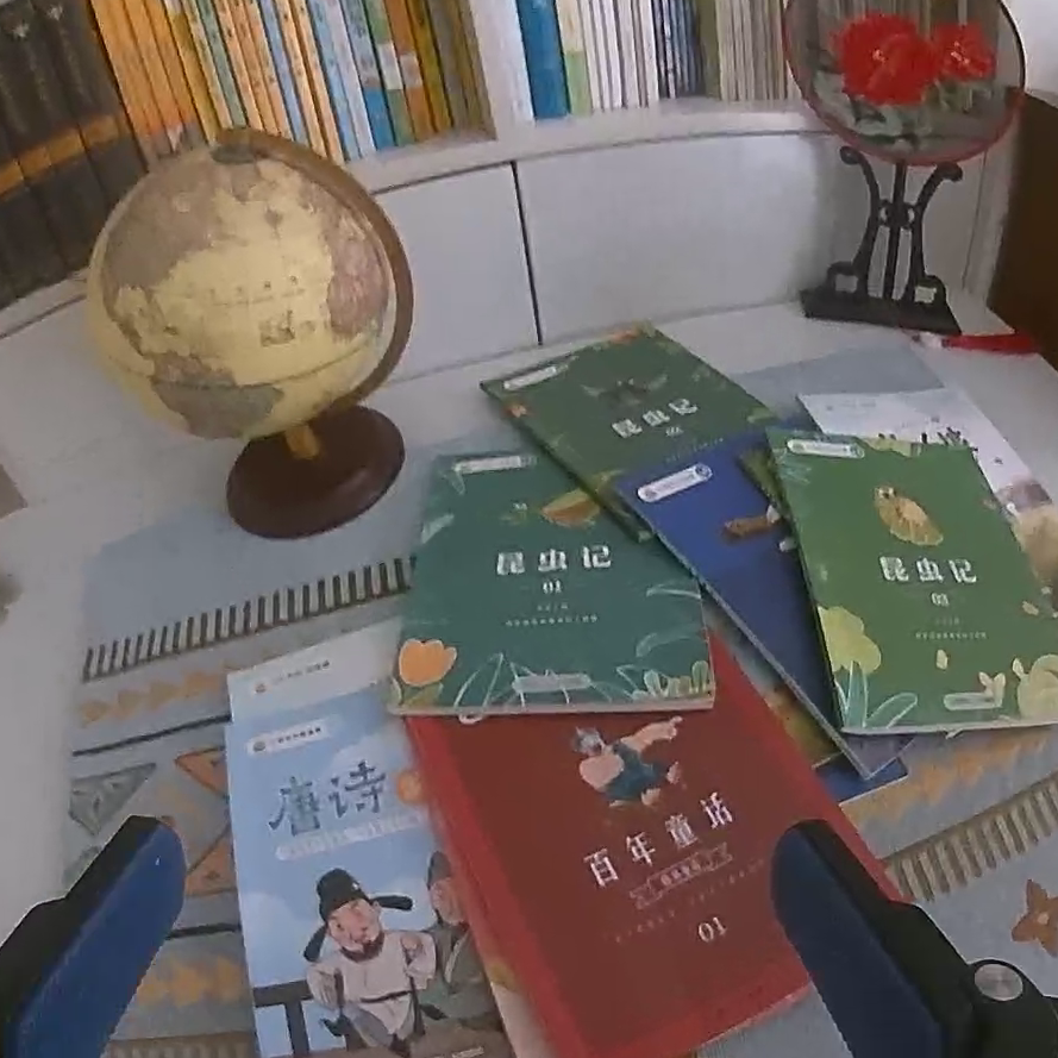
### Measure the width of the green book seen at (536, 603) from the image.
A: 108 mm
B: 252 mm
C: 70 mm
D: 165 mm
D

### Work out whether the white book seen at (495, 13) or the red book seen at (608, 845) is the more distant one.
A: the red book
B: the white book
B

